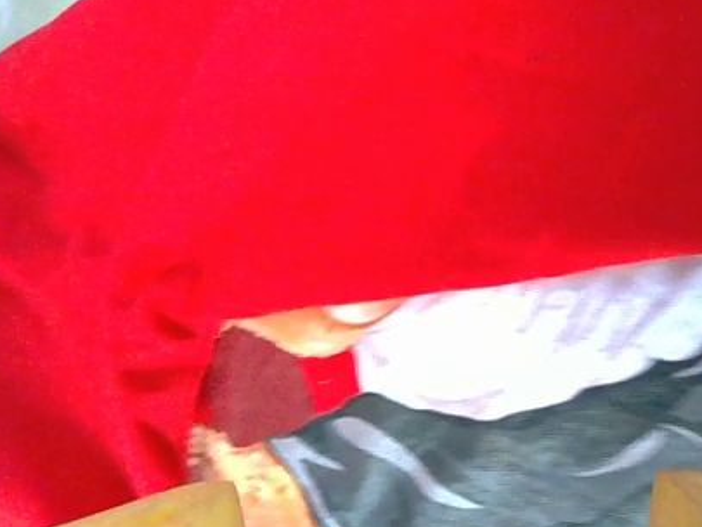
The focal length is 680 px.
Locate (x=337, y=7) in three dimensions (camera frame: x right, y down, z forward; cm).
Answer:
(-0.3, -6.5, 17.2)

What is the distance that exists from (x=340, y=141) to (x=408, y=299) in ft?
0.144

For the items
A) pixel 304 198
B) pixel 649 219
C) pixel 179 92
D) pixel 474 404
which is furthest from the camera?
pixel 179 92

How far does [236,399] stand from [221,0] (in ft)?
0.395

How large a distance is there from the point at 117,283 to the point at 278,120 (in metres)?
0.076

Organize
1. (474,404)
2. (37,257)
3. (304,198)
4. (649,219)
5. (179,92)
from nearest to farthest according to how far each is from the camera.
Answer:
(649,219) → (474,404) → (304,198) → (179,92) → (37,257)

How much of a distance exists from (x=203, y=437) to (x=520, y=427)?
10.8 cm

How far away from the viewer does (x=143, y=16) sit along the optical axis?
23.0 centimetres

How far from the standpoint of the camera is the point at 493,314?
6.12 inches

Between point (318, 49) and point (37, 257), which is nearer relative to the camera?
point (318, 49)

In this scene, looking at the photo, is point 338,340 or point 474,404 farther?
point 338,340

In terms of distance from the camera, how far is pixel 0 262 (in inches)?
10.22

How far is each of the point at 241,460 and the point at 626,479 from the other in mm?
115

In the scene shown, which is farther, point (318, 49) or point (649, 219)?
point (318, 49)

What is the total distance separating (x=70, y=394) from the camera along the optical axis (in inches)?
9.80

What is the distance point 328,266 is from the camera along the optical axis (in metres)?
0.178

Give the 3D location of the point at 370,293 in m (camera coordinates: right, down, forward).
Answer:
(0.005, 0.008, 0.171)

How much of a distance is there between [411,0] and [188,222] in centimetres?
8.8

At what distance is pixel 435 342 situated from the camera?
0.165 metres

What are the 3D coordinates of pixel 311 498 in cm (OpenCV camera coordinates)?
(-1.1, 6.5, 19.0)

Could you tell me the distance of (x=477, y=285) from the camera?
0.505ft

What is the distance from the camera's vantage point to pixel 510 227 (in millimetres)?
149

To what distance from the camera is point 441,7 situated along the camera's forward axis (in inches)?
6.21
